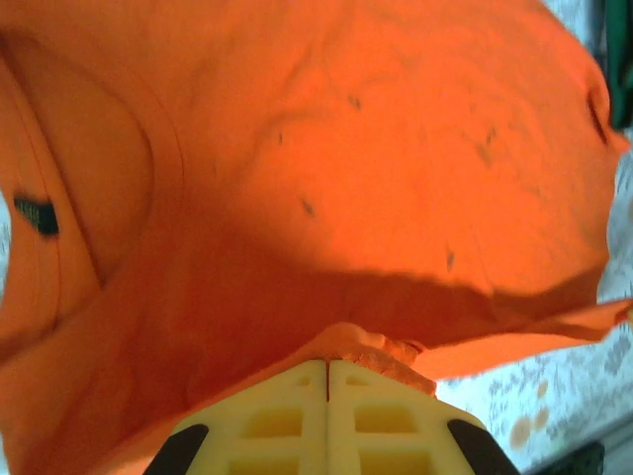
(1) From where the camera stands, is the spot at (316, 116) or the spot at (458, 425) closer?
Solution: The spot at (458, 425), it seems.
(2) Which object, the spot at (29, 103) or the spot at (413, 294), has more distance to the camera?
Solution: The spot at (413, 294), I'd say.
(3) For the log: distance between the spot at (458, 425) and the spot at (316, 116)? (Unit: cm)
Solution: The distance is about 21.9 cm.
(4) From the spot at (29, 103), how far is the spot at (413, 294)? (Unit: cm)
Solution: Around 27.4 cm.
